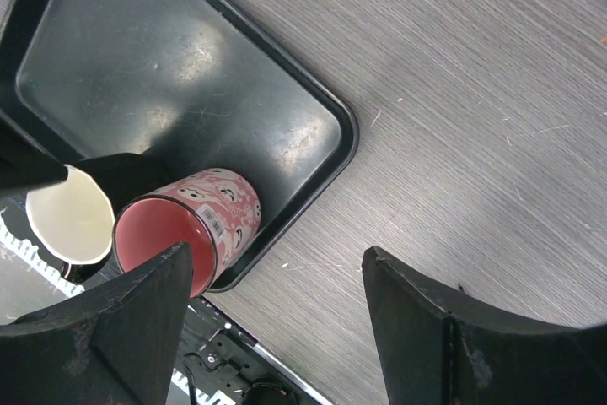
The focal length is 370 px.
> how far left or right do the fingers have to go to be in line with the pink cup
Left: 5.4 centimeters
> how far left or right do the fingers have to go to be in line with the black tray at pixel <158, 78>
Left: 12.0 centimeters
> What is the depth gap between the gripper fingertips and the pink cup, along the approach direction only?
8.2 centimeters
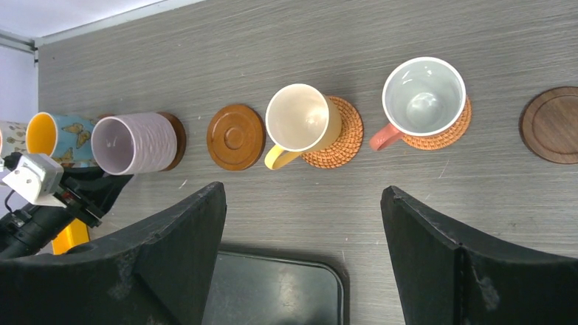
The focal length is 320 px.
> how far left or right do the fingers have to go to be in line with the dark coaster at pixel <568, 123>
Right: 30.6 centimeters
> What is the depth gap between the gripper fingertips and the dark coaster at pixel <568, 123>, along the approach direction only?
17.8 centimeters
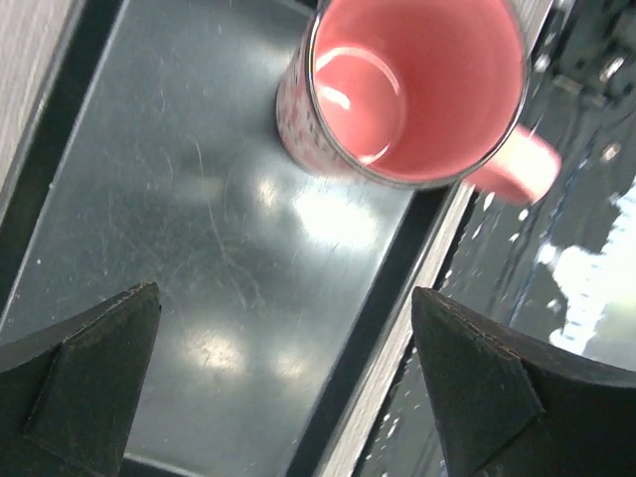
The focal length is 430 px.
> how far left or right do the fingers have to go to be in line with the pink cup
Right: 7.1 centimeters
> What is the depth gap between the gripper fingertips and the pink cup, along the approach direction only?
15.8 centimeters
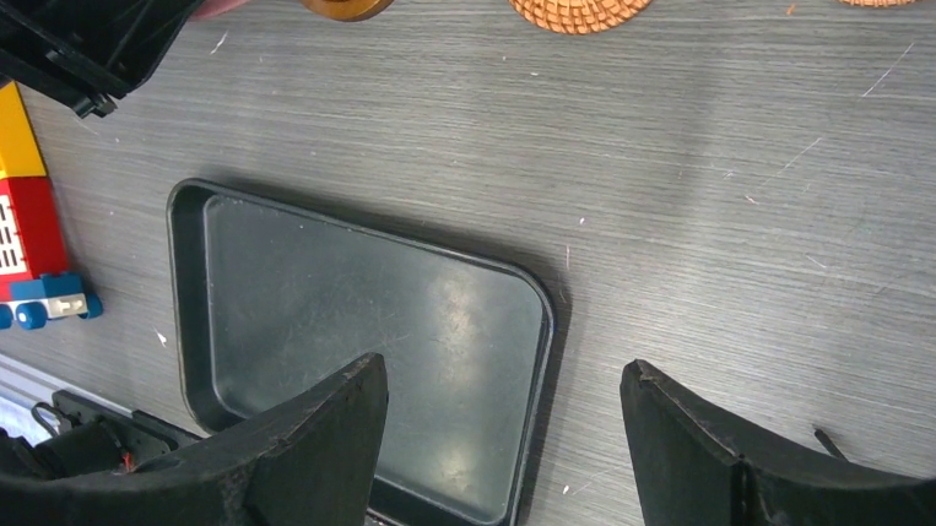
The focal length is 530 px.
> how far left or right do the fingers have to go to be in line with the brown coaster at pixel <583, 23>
Right: 4.2 centimeters
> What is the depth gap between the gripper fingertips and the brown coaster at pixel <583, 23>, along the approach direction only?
22.1 centimeters
